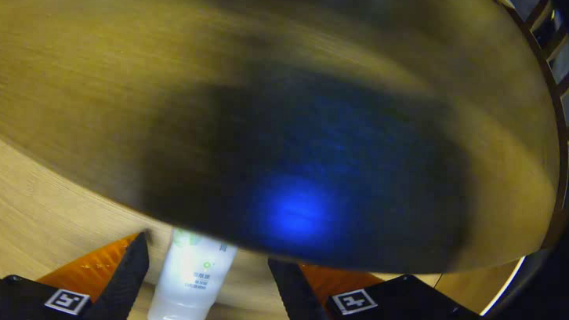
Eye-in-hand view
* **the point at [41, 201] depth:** 4.7 inches.
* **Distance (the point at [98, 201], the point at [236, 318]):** 5.4 inches.
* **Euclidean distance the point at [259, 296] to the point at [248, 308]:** 0.5 inches.
